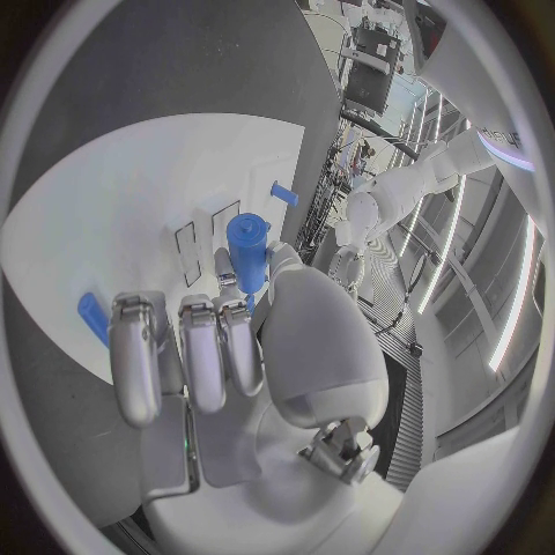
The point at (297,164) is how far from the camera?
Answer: 12 inches.
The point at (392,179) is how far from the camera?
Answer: 11 inches.
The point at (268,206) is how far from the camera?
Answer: 10 inches.
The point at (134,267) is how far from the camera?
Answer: 4 inches.
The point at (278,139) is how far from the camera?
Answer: 7 inches.
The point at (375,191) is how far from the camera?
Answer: 12 inches.
